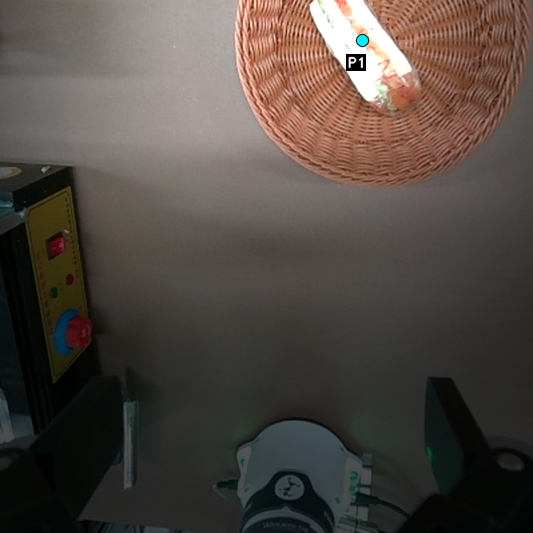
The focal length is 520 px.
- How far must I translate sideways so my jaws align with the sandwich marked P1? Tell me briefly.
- For the sandwich marked P1: 57 millimeters right.
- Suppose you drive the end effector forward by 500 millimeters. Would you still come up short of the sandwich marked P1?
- No
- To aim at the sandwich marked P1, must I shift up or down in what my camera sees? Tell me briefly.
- Move the hand up.
